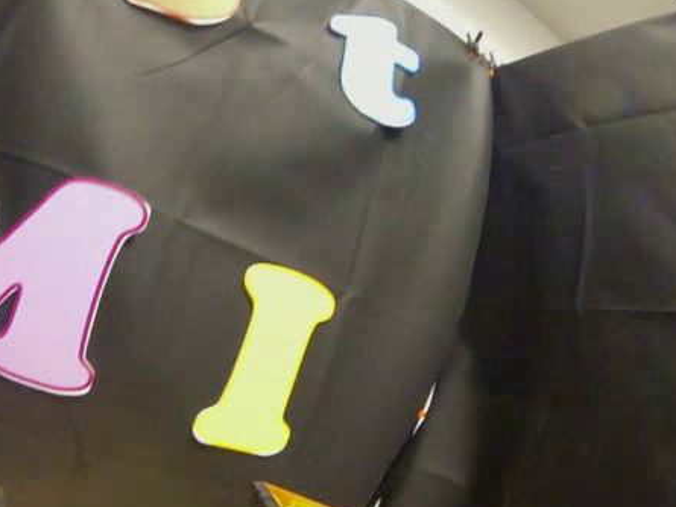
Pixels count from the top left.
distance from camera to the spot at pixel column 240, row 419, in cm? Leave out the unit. 65.6
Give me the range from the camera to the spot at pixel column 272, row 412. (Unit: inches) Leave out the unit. 27.0
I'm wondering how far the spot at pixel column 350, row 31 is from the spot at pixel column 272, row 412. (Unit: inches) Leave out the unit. 32.0
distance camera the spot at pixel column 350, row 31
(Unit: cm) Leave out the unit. 91.1
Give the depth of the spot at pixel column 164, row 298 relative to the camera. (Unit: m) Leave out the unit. 0.599
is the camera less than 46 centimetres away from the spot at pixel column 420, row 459 no
